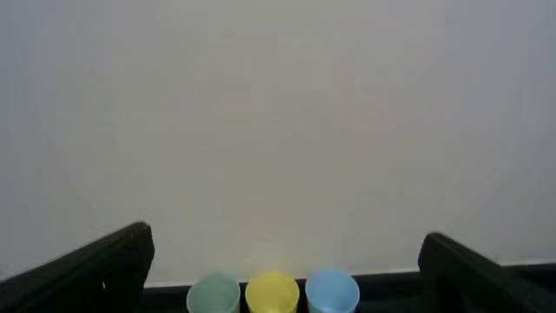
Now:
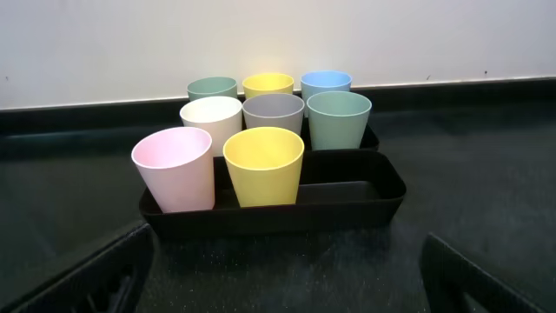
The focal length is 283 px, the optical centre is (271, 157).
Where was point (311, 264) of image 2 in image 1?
out of view
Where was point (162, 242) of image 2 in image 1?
out of view
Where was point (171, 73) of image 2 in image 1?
[169, 265]
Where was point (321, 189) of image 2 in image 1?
out of view
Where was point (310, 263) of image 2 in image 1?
out of view
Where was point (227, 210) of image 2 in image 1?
out of view
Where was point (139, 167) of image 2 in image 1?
out of view
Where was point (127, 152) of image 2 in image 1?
out of view
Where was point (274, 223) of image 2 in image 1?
out of view
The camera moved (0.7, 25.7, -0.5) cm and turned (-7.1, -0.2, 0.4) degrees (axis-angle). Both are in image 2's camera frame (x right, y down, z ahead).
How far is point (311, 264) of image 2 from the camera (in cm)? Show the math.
Same point in image 1: out of view, so can't triangulate
Depth: about 25.7 cm
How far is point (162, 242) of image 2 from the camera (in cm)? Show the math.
Same point in image 1: out of view, so can't triangulate
Depth: about 28.9 cm
